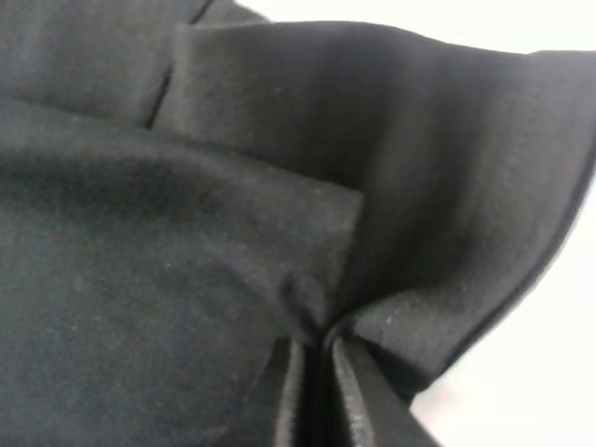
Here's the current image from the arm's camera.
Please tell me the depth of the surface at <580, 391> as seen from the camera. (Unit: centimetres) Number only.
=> 9.7
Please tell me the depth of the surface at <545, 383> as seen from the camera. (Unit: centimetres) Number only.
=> 10.2
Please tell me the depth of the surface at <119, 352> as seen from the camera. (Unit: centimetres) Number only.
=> 12.0
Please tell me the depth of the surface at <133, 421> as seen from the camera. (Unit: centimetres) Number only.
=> 11.8
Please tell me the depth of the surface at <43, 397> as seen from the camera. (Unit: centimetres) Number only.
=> 12.2
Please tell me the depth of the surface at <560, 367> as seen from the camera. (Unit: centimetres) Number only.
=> 10.5
